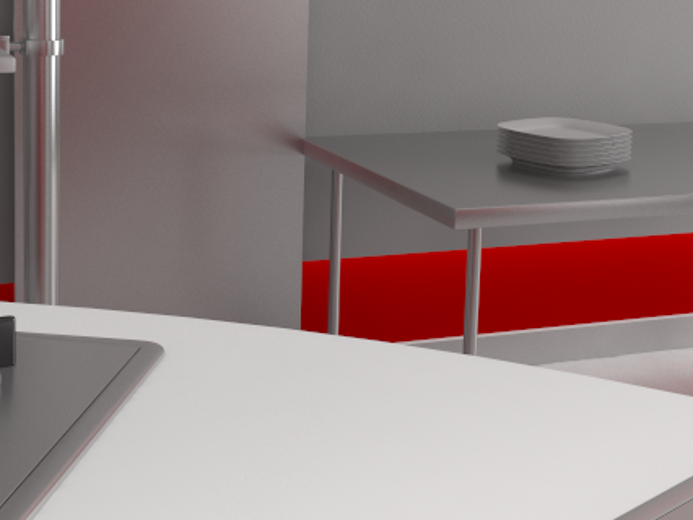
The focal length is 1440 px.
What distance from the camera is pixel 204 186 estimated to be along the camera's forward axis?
2.93 meters

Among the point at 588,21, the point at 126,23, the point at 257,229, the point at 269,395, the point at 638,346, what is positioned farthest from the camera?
the point at 638,346

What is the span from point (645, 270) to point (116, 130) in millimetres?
1643

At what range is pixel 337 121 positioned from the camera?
309 cm

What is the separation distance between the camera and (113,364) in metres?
0.94

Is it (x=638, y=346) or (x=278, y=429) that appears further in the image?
(x=638, y=346)

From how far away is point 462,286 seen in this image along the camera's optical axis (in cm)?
366

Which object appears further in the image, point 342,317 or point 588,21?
point 342,317

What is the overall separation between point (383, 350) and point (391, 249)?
7.25 feet

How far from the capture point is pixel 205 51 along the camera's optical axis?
2.86 m

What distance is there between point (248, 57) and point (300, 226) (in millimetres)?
379

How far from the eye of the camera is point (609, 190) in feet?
8.40

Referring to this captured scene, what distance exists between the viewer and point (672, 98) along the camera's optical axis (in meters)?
3.41

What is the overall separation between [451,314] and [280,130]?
900mm

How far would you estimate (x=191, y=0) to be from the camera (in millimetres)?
2824

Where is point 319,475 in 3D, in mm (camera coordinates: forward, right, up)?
(792, -15, -115)

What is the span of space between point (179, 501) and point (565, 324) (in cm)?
312

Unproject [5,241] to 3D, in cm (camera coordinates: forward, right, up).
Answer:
(287, -68, 4)

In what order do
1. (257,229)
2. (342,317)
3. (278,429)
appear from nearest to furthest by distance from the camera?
(278,429)
(257,229)
(342,317)

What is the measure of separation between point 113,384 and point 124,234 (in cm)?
201

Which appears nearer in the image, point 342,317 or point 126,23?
point 126,23

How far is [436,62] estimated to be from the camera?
314 cm

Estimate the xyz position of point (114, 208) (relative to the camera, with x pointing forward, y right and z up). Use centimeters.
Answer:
(287, -46, 10)
